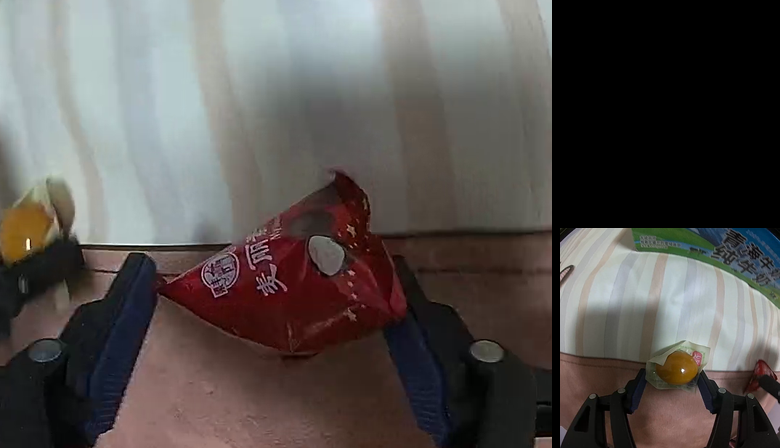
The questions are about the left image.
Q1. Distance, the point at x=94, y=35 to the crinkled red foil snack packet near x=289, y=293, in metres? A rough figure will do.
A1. 0.14 m.

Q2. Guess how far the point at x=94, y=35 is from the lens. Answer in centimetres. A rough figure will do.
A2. 17 cm.

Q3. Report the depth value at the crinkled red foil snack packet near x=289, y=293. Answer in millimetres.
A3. 92 mm.

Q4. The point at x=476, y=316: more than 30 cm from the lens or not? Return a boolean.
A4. False

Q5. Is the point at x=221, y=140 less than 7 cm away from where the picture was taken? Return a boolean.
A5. False

